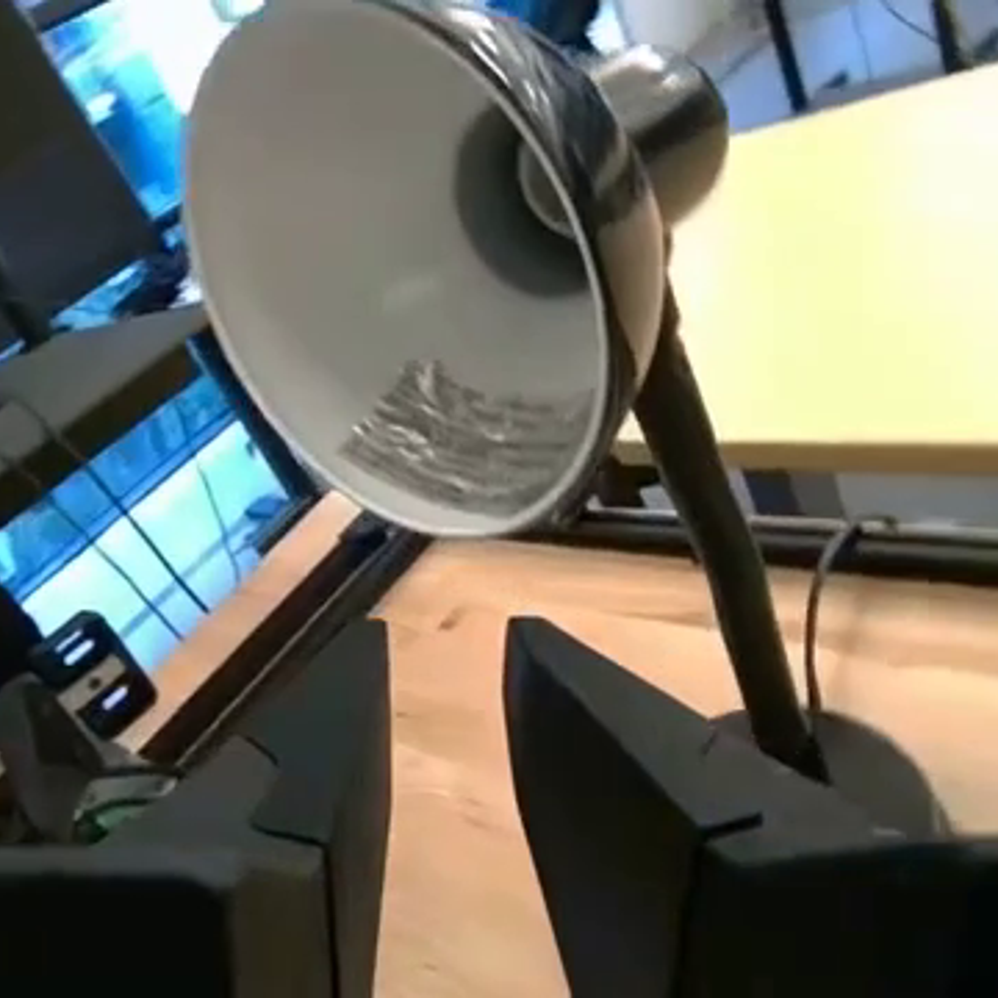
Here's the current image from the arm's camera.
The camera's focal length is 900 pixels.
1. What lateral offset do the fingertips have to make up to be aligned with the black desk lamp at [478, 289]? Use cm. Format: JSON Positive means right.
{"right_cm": 1.9}
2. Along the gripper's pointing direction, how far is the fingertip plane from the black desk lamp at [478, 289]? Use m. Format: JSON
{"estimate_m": 0.153}
